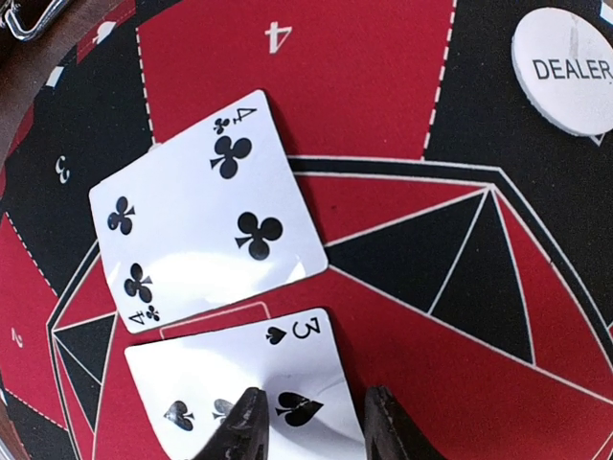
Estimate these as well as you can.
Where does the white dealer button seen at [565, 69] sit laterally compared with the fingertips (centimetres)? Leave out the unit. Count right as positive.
8.2

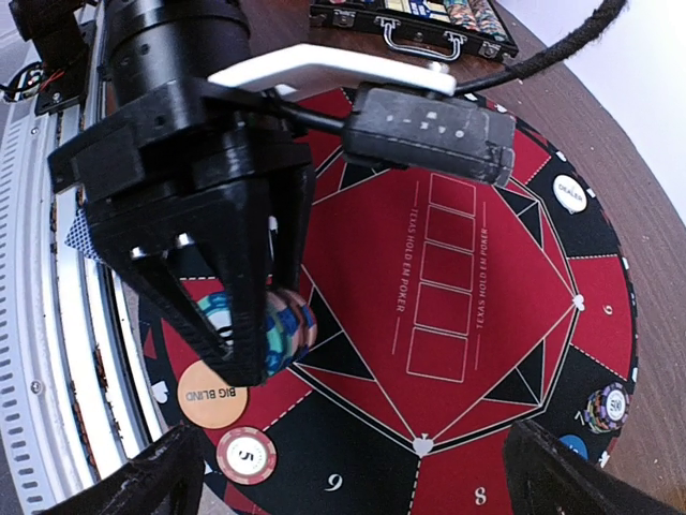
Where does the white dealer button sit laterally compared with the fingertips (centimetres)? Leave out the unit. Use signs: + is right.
24.4

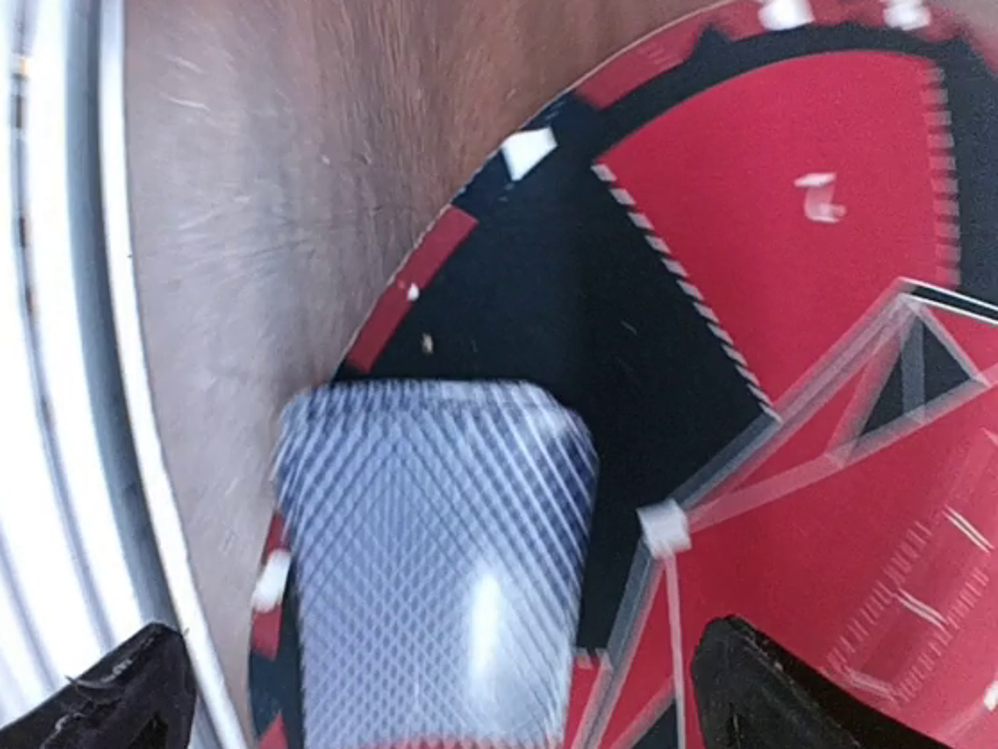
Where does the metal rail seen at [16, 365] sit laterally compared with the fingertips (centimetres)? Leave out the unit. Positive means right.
-11.4

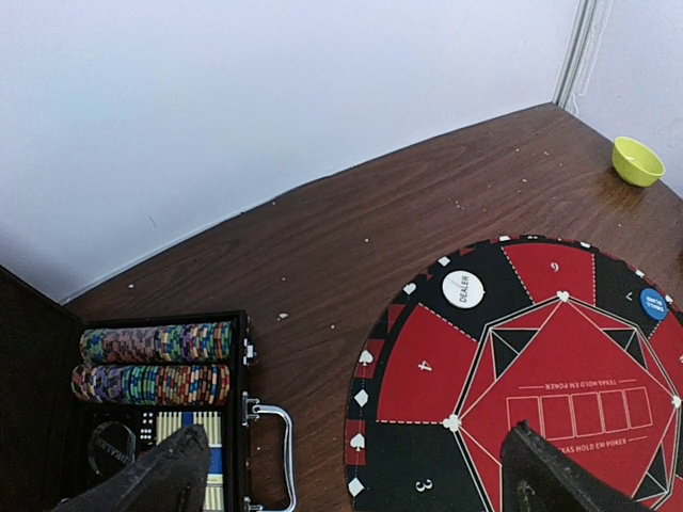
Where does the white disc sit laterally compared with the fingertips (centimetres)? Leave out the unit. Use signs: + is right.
11.7

